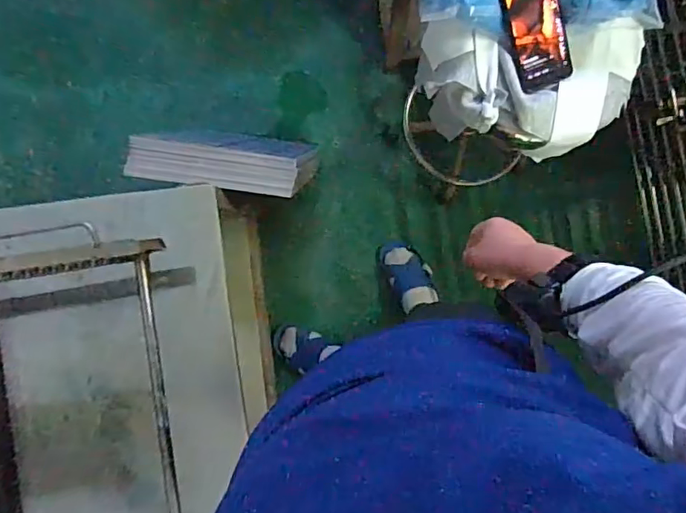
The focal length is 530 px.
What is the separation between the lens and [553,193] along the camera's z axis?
1.326 m

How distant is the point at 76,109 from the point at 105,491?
96.1cm

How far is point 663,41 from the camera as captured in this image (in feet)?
3.099

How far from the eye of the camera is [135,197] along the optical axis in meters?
0.841

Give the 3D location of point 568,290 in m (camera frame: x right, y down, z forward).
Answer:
(0.194, 0.029, 0.436)

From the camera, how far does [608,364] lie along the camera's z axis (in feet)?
1.217

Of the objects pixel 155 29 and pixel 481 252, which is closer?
pixel 481 252

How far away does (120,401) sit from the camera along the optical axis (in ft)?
2.837

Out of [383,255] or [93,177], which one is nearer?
[383,255]

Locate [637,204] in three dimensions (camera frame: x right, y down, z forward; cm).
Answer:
(69.1, -12.1, 115.5)

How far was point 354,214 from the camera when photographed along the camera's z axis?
130.0 centimetres

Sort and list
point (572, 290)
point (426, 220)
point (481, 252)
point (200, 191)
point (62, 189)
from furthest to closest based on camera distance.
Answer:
point (62, 189), point (426, 220), point (200, 191), point (481, 252), point (572, 290)

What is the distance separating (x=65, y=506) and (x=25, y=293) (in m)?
0.307

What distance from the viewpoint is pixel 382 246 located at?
4.274ft

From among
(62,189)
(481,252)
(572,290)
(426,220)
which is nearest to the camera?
(572,290)

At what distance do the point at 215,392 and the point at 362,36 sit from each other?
886mm

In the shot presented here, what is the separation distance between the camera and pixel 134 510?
84.6 cm

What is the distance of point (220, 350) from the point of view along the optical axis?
2.803ft

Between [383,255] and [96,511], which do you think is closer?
[96,511]

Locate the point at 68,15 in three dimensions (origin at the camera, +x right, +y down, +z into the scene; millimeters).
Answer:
(-657, -590, 1337)

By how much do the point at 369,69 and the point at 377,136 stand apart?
0.550 ft

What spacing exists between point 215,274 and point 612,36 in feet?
2.227

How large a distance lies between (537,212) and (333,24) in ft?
2.368
